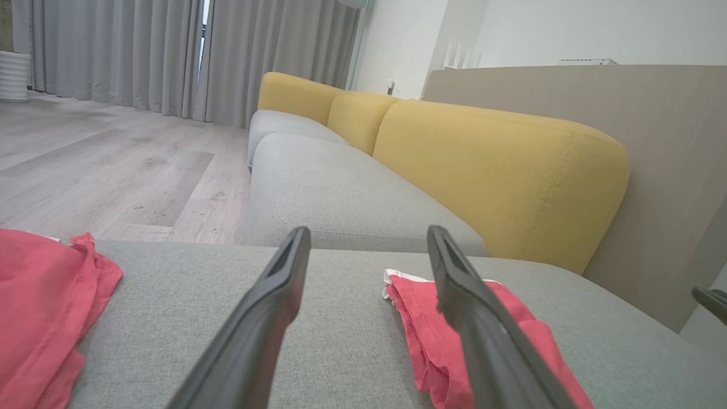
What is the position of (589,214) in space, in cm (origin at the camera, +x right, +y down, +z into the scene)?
(58.0, 2.6, 75.2)

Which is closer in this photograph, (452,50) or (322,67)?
(452,50)

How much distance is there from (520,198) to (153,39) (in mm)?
3479

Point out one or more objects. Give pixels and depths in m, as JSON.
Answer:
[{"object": "yellow backrest", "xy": [495, 173], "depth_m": 0.844}]

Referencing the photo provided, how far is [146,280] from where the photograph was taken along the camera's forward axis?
0.28m

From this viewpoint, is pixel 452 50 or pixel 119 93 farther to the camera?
pixel 119 93

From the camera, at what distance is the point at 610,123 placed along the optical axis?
2.850ft

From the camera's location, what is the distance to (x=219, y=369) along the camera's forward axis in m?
0.07

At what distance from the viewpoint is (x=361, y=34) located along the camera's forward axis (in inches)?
125.61

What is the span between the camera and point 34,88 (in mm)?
2604

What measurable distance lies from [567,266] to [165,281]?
921 millimetres

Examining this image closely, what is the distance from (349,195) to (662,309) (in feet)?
2.73

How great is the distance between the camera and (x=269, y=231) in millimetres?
607

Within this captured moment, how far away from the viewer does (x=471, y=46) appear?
1873 mm

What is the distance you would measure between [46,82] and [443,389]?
4.01 metres

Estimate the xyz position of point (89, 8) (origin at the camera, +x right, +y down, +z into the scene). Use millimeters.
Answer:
(-2427, -1741, 2568)

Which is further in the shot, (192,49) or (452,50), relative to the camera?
(192,49)

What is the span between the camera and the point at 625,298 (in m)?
0.77
